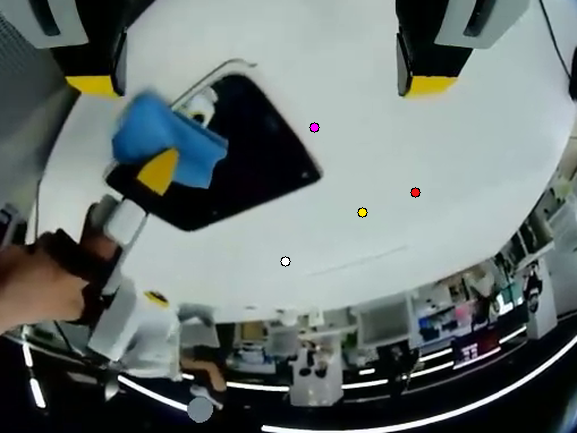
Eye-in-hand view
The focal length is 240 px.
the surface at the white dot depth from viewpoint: 502 mm
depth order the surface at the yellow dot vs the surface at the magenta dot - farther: the surface at the yellow dot
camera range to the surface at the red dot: 325 mm
